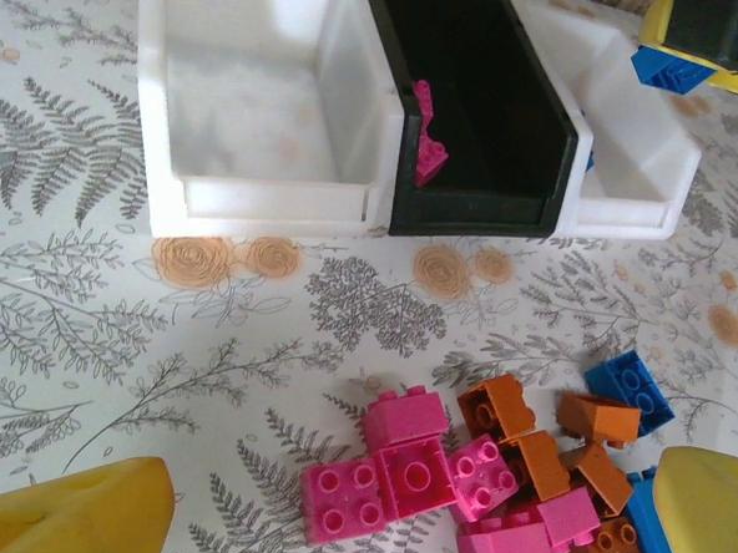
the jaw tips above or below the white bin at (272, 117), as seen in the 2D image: Below
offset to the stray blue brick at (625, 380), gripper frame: 0.139 metres to the right, then 0.109 metres down, then 0.186 metres forward
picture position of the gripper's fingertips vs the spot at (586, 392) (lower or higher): Lower
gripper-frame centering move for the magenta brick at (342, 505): 0.028 metres to the left, then 0.098 metres down
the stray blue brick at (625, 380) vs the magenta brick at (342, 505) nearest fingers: The magenta brick
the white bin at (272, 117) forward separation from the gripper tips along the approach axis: 0.268 metres
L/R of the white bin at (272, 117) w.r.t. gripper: Left
